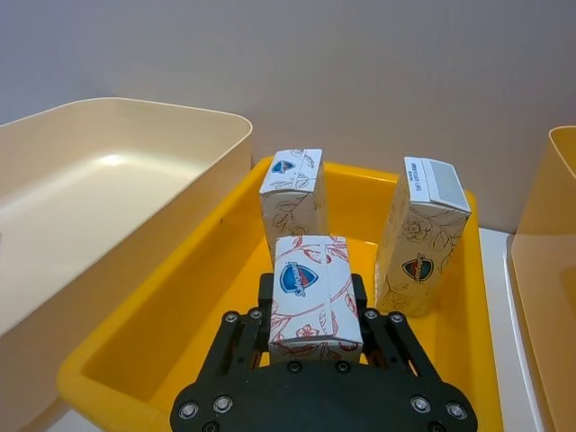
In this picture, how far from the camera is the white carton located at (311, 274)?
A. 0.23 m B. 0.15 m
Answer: B
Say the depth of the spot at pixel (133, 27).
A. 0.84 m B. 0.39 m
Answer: B
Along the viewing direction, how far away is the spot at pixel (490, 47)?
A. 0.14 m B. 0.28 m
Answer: B
